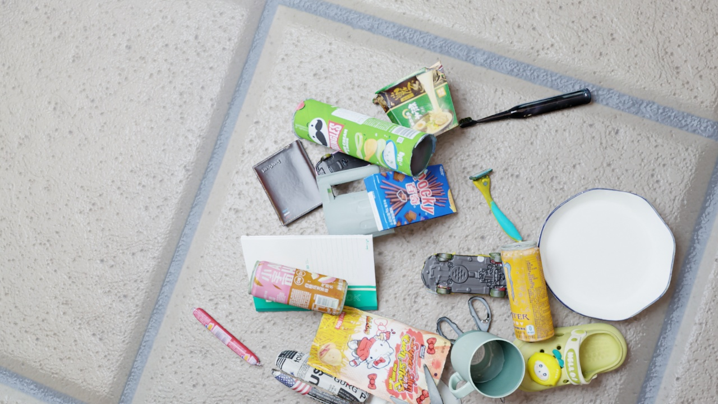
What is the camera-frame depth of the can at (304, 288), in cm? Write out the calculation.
Edges: (251, 276), (345, 298)
Physical span across the line of sight ≈ 15.1 cm
Span in the image = sqrt((345 - 251)^2 + (298 - 276)^2) = 97 px
Focal length ≈ 510 px
Depth = focal length * physical span / span in the image = 510 * 15.1 / 97 = 79.4 cm
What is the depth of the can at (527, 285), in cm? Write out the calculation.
Edges: (518, 242), (536, 341)
Physical span across the line of sight ≈ 15.5 cm
Span in the image = sqrt((536 - 518)^2 + (341 - 242)^2) = 101 px
Depth = focal length * physical span / span in the image = 510 * 15.5 / 101 = 78.3 cm
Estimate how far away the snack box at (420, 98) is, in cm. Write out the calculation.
Edges: (373, 103), (443, 69)
Physical span across the line of sight ≈ 12.6 cm
Span in the image = sqrt((443 - 373)^2 + (103 - 69)^2) = 78 px
Depth = focal length * physical span / span in the image = 510 * 12.6 / 78 = 82.4 cm
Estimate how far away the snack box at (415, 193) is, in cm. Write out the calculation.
Edges: (369, 202), (448, 183)
Physical span across the line of sight ≈ 12.8 cm
Span in the image = sqrt((448 - 369)^2 + (202 - 183)^2) = 81 px
Depth = focal length * physical span / span in the image = 510 * 12.8 / 81 = 80.6 cm
